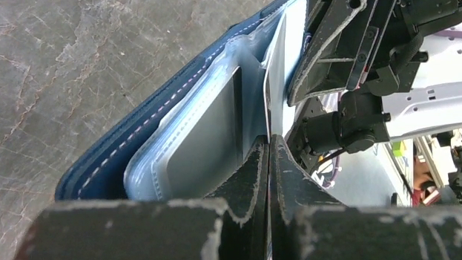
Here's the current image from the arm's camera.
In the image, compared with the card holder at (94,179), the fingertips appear higher.
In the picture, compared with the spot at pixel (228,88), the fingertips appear lower.
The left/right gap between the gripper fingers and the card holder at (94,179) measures 4.4 centimetres left.
